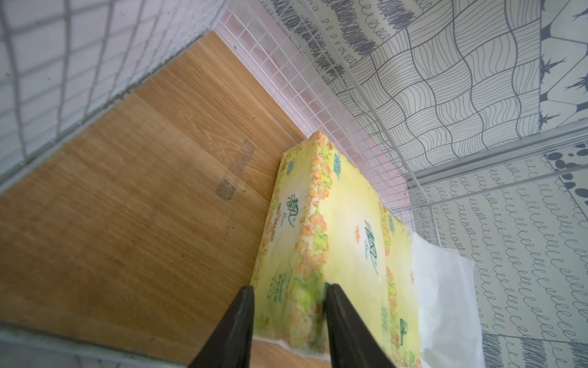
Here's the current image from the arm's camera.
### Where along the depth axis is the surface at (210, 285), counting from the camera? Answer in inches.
4.4 inches.

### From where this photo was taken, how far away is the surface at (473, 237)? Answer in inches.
18.6 inches.

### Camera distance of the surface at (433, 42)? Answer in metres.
0.319 metres.

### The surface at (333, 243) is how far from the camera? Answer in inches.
4.5 inches.

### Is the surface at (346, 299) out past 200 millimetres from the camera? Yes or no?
No.

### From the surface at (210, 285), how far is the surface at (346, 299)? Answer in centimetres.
7.2 centimetres.

